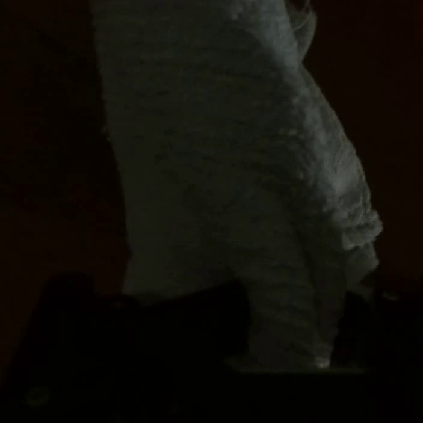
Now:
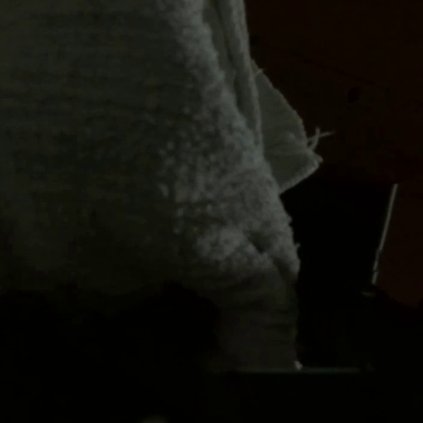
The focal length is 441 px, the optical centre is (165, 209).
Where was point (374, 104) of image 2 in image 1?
out of view
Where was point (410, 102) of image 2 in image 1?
out of view
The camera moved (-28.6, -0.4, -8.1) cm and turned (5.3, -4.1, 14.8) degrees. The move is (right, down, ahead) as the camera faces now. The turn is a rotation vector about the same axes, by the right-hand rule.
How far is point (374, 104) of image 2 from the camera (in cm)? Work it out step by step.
In image 1: out of view, so can't triangulate
Depth by eye ≈ 26.5 cm
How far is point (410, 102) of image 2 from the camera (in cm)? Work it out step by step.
In image 1: out of view, so can't triangulate
Depth by eye ≈ 26.6 cm
